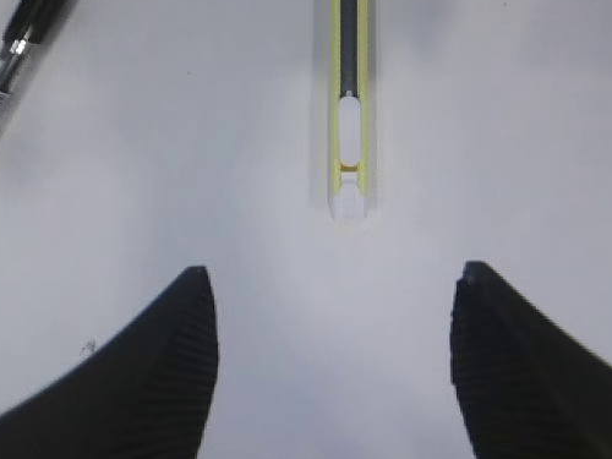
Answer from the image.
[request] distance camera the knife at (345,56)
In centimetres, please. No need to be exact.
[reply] 24
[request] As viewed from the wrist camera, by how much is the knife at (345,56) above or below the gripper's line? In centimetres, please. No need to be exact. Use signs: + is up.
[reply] 1
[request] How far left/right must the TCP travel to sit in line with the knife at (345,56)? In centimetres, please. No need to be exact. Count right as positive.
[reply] 1
